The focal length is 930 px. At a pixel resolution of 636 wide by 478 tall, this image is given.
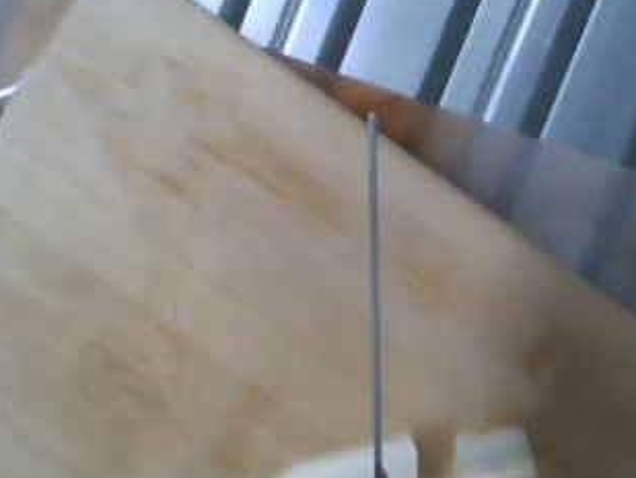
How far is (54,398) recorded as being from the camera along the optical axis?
33.9 cm

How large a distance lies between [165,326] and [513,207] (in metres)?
0.134

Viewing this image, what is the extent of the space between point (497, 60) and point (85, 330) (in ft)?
0.587

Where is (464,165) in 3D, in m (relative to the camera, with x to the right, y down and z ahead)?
(0.055, -0.027, 0.344)

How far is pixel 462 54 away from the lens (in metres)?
0.345

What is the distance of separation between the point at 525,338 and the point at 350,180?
0.084 m

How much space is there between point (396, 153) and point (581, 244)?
78 millimetres

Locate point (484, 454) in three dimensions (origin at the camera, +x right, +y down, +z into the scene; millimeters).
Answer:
(59, 77, 325)

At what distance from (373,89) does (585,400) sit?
137 mm

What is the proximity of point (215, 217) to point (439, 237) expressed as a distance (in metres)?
0.080

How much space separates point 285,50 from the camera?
0.351m

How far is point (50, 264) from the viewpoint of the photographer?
13.36 inches

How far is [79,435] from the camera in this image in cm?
33.9

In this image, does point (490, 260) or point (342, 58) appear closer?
point (490, 260)

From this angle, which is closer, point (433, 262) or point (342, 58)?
point (433, 262)

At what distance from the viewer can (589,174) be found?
340mm

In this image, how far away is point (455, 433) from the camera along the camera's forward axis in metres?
0.327

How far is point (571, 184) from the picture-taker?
1.118 feet

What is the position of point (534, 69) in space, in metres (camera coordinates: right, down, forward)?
(0.080, -0.063, 0.343)

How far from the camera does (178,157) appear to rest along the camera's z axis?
335 mm
